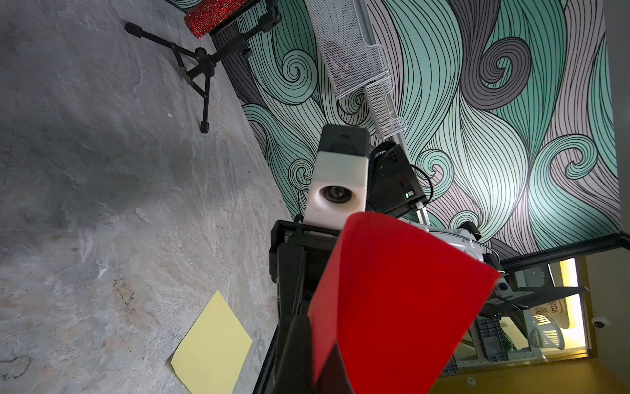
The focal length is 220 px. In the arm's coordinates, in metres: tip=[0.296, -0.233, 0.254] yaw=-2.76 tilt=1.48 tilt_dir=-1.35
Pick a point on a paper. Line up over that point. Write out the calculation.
Paper: pixel (211, 353)
Where the gripper would land: below the picture
Offset right in the picture ≈ 0.167 m
Offset up in the picture ≈ 0.085 m
Picture right, in the arm's axes = (cos(yaw), sin(yaw)) = (cos(-2.76), sin(-2.76)) = (-0.928, -0.372)
Picture up, in the arm's axes = (-sin(yaw), cos(yaw)) = (0.372, -0.928)
Move = offset right × picture right + offset up × picture up = 0.167 × (-0.928, -0.372) + 0.085 × (0.372, -0.928) = (-0.123, -0.141) m
Target = tip + move = (0.296, -0.233) + (-0.123, -0.141) = (0.173, -0.374) m
Length of the move = √((-0.123)² + (-0.141)²) = 0.187 m
Already lined up (within 0.02 m)? 0.187 ≥ 0.02, so no
